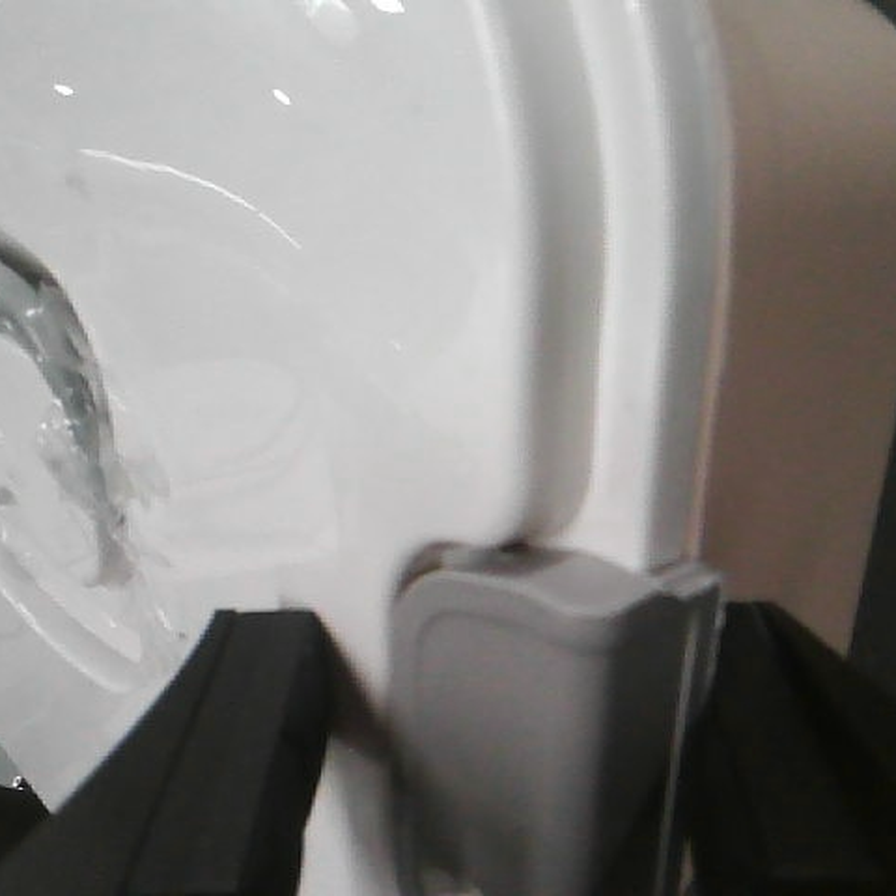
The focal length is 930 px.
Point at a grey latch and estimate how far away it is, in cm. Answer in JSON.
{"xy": [551, 671], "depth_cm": 8.3}
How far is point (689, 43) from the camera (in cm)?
7.6
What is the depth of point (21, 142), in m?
0.123
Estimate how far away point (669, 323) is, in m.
0.081
